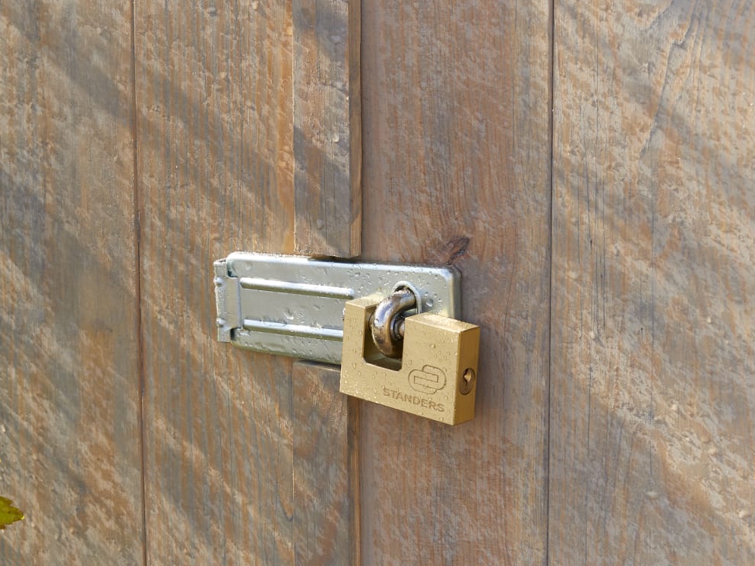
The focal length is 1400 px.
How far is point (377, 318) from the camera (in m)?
0.650
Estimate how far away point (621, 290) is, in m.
0.626
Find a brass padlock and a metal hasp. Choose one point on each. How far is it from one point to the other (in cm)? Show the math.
Brass padlock: at (417, 365), depth ≈ 64.4 cm
Metal hasp: at (314, 300), depth ≈ 69.2 cm
Offset across the image ≈ 5.5 cm
Depth offset = 69.2 - 64.4 = 4.8 cm
Distance = sqrt(offset across the image^2 + depth offset^2) = sqrt(5.5^2 + 4.8^2) = 7.3 cm
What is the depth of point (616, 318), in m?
0.628
